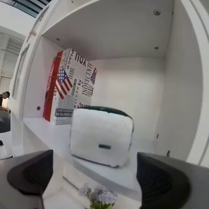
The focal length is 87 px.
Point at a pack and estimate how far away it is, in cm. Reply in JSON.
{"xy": [102, 135], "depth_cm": 11.5}
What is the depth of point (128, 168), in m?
0.118
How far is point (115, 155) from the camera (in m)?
0.113
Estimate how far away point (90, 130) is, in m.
0.118
